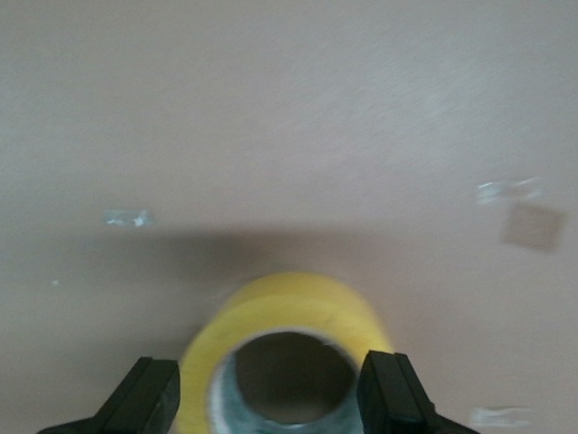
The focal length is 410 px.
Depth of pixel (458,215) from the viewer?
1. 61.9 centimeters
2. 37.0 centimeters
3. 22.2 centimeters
3.
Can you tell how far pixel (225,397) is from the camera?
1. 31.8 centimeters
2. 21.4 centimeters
2.
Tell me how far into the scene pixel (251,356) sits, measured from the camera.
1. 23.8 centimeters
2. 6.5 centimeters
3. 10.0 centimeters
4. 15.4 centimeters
1.
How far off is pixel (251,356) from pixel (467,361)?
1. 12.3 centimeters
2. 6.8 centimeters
1.
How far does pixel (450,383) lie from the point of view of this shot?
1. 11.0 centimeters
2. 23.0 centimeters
2.
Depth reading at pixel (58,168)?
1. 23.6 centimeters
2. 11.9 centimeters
1.
